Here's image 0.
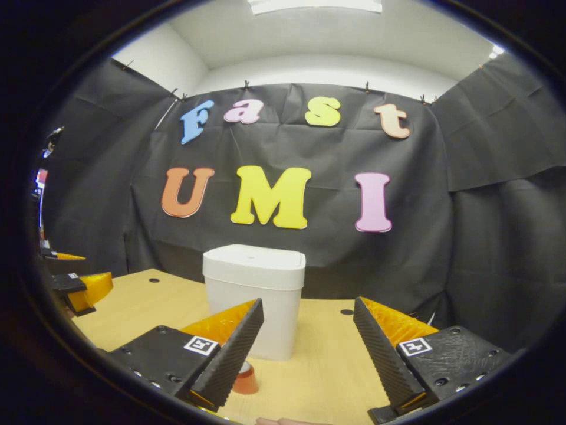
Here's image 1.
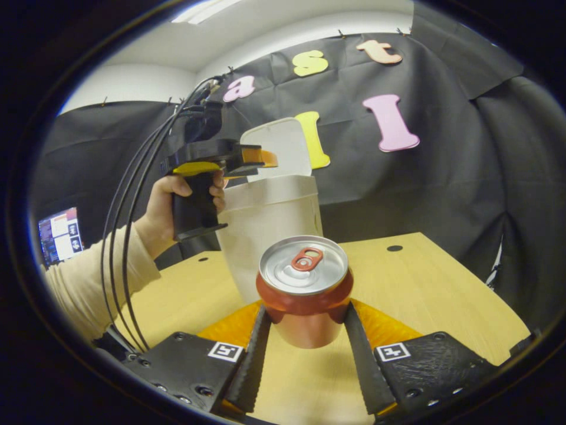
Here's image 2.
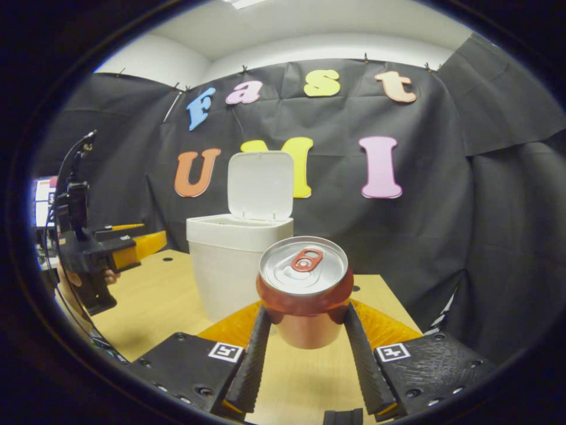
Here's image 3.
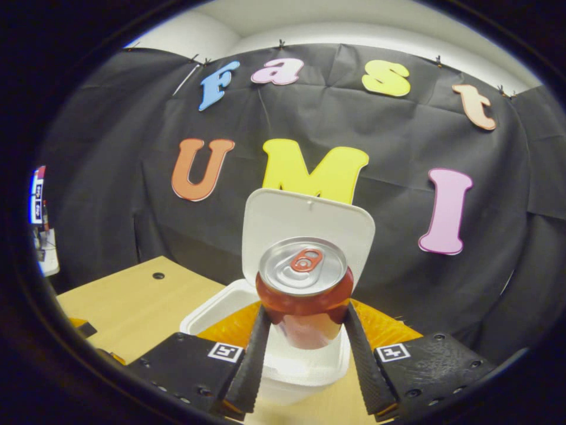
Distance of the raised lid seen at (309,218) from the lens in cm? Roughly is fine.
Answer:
25
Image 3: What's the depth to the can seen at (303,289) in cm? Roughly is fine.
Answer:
9
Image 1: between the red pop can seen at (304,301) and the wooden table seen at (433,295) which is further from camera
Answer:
wooden table
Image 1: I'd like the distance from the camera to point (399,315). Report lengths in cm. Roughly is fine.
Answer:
23
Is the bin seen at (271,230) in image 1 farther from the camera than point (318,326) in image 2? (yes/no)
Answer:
Yes.
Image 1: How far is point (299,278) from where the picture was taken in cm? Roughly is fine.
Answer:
10
